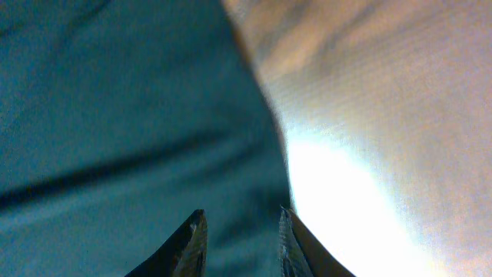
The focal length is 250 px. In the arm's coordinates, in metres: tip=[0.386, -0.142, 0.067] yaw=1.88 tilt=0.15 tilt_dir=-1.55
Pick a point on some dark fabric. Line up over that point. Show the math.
Dark fabric: pixel (139, 141)
Spot straight below the gripper: (261, 146)
Error right in the image ≈ -0.088 m
Error up in the image ≈ -0.002 m
Image right, in the arm's axes = (cos(yaw), sin(yaw)) = (cos(1.88), sin(1.88)) = (-0.304, 0.953)
Image up, in the arm's axes = (-sin(yaw), cos(yaw)) = (-0.953, -0.304)
Move = error right × image right + error up × image up = -0.088 × (-0.304, 0.953) + (-0.002) × (-0.953, -0.304) = (0.029, -0.083) m
Goal = tip + move = (0.386, -0.142) + (0.029, -0.083) = (0.415, -0.225) m
Distance to move = √(0.029² + (-0.083)²) = 0.088 m
Lined up before the move (within 0.02 m)? 0.088 ≥ 0.02, so no
